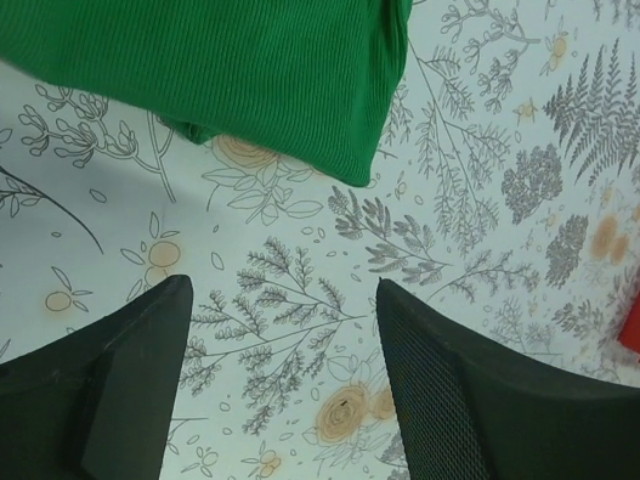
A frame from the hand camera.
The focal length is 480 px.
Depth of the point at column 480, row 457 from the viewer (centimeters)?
about 7.1 cm
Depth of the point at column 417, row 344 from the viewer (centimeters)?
about 10.3 cm
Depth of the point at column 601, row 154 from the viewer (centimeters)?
about 37.9 cm
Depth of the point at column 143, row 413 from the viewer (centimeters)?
about 10.1 cm
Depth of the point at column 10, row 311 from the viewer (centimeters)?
about 15.9 cm
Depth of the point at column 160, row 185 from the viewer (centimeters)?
about 17.9 cm
